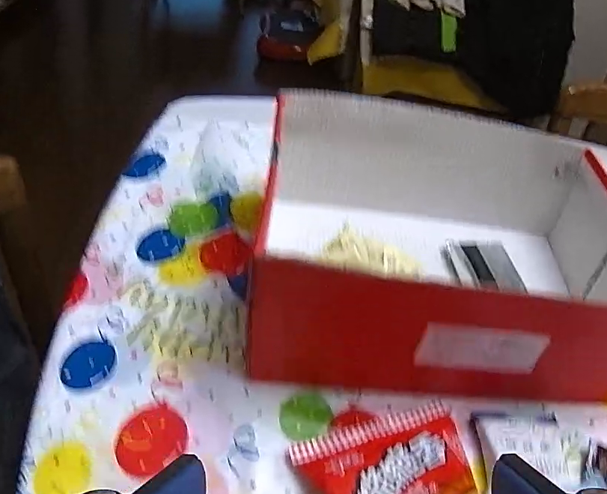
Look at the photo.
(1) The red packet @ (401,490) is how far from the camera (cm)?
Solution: 27.7 centimetres
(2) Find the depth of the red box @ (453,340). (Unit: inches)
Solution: 12.4 inches
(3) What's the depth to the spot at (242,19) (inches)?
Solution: 126.4 inches
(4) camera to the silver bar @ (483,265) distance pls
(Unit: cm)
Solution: 44.2 centimetres
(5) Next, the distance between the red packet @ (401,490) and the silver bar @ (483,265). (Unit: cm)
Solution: 22.4 centimetres
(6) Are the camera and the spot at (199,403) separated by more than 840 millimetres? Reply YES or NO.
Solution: NO
